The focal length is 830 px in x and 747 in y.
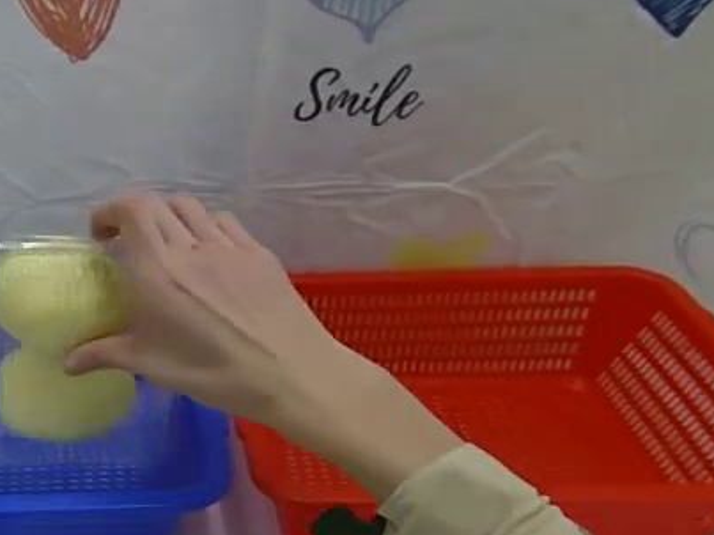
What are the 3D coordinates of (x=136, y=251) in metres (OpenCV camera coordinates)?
(-0.100, -0.012, 0.398)

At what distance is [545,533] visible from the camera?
14.28 inches

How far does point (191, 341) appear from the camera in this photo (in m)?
0.393

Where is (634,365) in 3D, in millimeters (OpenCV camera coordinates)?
(205, 90, 758)

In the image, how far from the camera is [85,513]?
20.84 inches

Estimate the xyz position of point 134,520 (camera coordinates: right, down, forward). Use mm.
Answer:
(-140, 188, 539)

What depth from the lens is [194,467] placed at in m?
0.531

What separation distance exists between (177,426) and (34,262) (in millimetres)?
169

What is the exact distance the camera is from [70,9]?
57.1 cm

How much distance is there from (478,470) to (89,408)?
0.229 meters

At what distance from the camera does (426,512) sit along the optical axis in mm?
357

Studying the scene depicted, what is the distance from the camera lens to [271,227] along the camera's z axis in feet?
2.384

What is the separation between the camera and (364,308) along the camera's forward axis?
764 mm

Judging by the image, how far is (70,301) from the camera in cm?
43.0
